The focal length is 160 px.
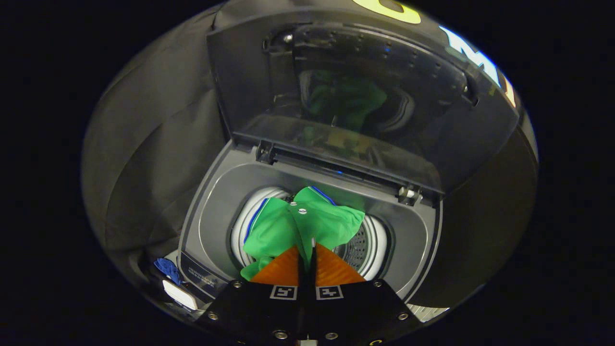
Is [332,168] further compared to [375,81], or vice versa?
[332,168]

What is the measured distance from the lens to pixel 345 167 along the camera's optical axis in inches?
9.16

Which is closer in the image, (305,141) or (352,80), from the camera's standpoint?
(352,80)

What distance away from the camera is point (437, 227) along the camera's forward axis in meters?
0.18

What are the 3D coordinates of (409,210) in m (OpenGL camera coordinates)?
(0.155, -0.056, -0.212)

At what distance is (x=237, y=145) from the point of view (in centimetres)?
25.2

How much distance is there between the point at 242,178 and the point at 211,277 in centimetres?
19.1

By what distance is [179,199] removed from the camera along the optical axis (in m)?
0.52

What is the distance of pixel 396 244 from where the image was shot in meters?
0.23

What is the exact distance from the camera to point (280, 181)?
0.845 feet

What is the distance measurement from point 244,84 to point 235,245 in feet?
0.91

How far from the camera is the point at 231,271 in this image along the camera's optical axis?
16.8 cm

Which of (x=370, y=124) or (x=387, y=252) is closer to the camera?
(x=370, y=124)

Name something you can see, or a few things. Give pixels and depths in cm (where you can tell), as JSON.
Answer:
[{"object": "washing machine", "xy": [202, 230], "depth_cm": 17.9}, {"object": "lid", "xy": [346, 96], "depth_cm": 13.0}, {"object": "green garment", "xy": [307, 223]}]

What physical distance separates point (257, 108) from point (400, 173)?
0.718 feet

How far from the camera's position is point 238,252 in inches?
8.65

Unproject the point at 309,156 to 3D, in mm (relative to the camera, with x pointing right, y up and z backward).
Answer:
(-4, 39, -232)

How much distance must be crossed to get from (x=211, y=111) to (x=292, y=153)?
47.5 centimetres
